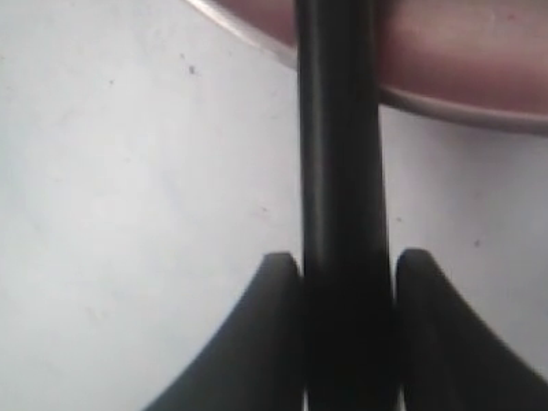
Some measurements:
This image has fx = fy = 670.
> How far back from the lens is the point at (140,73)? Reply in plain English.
Measured from the camera, the point at (140,73) is 0.175 m away.
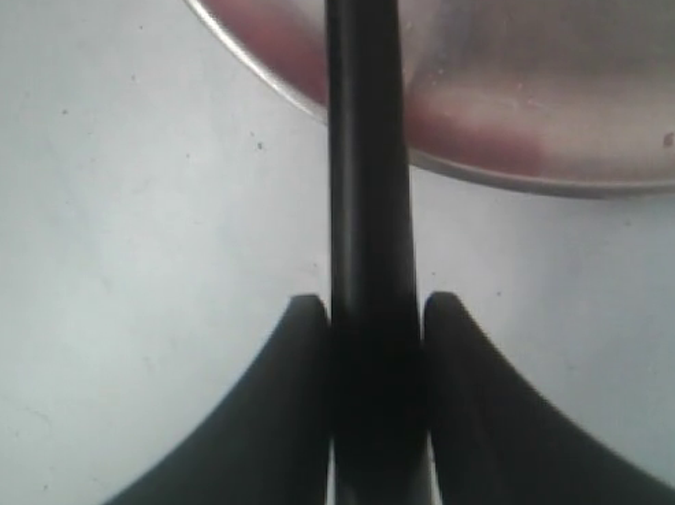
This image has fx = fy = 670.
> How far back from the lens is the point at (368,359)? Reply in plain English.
Measured from the camera, the point at (368,359) is 0.100 m away.
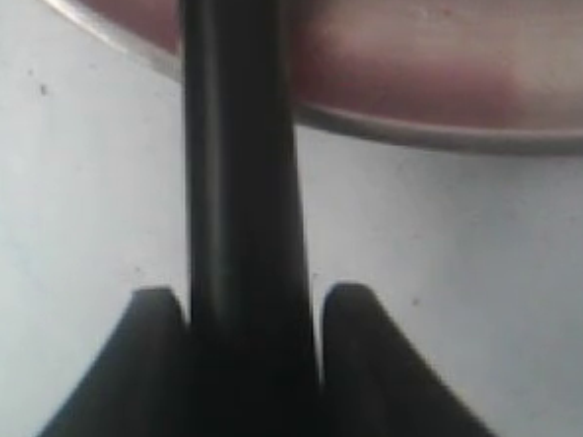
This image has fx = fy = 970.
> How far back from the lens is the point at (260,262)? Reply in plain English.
Measured from the camera, the point at (260,262) is 0.112 m away.
